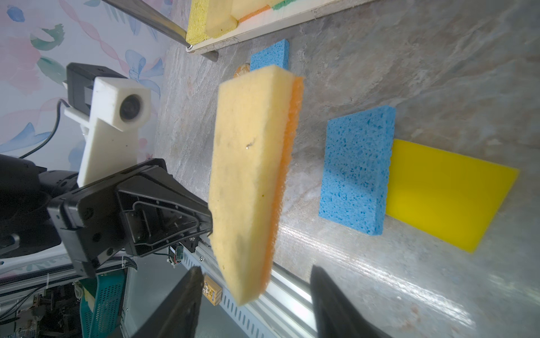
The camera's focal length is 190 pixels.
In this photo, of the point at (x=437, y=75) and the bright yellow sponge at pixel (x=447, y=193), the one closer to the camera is the bright yellow sponge at pixel (x=447, y=193).
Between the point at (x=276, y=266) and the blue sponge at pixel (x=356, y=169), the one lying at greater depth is the point at (x=276, y=266).
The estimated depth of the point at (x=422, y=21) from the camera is 20.5 cm.
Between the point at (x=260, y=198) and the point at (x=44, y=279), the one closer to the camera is the point at (x=260, y=198).
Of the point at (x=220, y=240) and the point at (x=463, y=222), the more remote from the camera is the point at (x=463, y=222).
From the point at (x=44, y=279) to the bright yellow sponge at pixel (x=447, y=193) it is 94.7 cm.
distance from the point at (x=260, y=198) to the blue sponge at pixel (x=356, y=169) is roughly 15.5 cm
